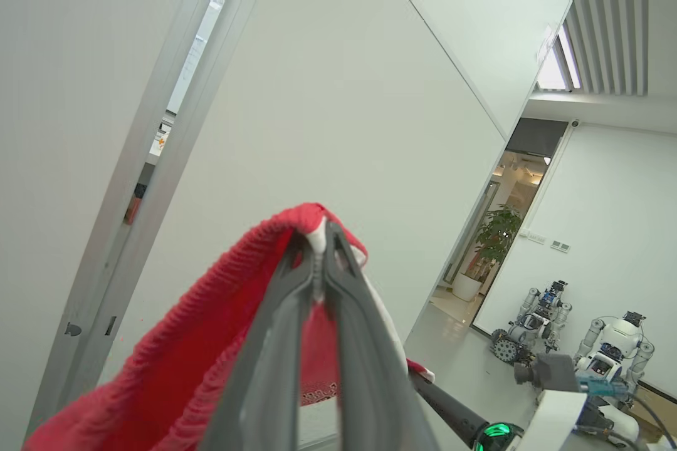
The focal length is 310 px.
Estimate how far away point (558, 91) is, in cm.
316.4
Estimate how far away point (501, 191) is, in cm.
418.4
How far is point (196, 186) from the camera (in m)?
0.469
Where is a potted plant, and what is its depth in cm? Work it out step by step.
Location: (498, 232)
Edges: (465, 300), (509, 206)
Apparent span = sqrt((509 - 465)**2 + (300 - 206)**2) = 104 px
Physical span ~ 140.9 cm
Distance from the camera = focal length * physical span / apparent span = 310 * 140.9 / 104 = 420.0 cm
